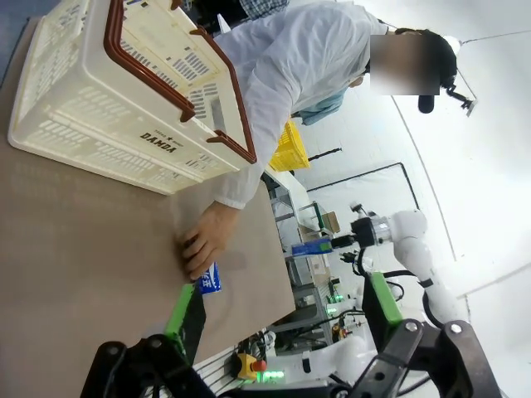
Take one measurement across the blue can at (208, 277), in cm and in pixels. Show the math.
Actual span: about 4.4 cm
Edges: (198, 280), (219, 276)
Span in the image = sqrt((219 - 198)^2 + (280 - 276)^2) = 21 px
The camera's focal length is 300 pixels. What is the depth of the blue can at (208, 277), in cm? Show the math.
Depth = focal length * actual span / span in the image = 300 * 4.4 / 21 = 62.9 cm
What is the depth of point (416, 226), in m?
0.860
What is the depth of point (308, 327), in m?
2.765
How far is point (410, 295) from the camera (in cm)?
373.5
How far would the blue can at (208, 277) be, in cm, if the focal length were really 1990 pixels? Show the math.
Depth = focal length * actual span / span in the image = 1990 * 4.4 / 21 = 417.0 cm
